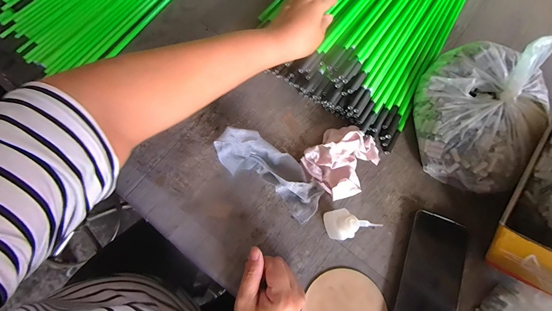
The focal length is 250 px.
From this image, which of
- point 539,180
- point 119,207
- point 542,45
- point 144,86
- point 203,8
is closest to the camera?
point 144,86

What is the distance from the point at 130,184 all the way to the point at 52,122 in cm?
16.9

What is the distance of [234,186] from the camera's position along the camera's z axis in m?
0.354

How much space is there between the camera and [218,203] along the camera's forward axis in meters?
0.348

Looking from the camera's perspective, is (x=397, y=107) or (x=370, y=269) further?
(x=397, y=107)

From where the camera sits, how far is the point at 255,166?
36.1 cm

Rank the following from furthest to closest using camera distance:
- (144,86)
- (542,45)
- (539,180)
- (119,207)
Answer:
(119,207) → (539,180) → (542,45) → (144,86)

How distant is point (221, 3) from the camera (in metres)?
0.448

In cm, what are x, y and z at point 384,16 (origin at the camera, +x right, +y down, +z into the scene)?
(16.5, -21.2, 38.4)

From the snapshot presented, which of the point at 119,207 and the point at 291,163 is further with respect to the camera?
the point at 119,207

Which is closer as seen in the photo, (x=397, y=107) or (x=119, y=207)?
(x=397, y=107)

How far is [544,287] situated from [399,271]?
0.147 metres

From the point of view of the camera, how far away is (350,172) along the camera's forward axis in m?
0.346

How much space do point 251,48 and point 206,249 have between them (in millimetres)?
256

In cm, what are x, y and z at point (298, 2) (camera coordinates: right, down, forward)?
(2.7, -18.7, 30.9)

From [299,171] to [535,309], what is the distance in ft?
1.021

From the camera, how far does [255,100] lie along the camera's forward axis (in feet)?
1.299

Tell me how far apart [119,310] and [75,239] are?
3.508ft

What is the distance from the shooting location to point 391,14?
0.387 m

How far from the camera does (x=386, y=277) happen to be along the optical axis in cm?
32.9

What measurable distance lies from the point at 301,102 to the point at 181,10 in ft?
0.888

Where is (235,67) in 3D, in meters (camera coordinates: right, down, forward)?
(-0.046, -0.098, 0.282)

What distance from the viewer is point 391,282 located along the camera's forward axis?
324mm
